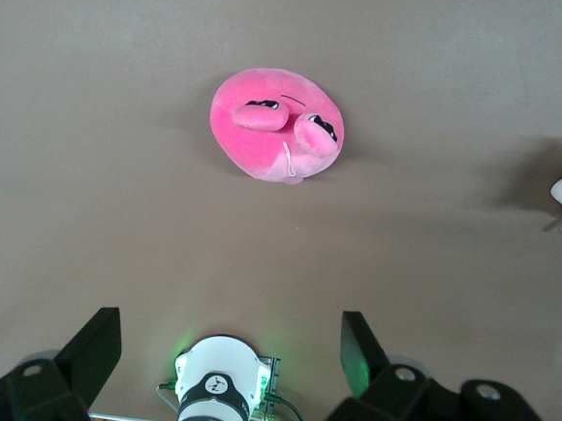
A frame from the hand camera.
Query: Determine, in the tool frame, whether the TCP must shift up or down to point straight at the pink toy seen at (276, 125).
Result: up
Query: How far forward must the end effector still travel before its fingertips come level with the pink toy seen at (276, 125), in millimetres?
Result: 254
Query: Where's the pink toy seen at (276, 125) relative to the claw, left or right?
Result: right
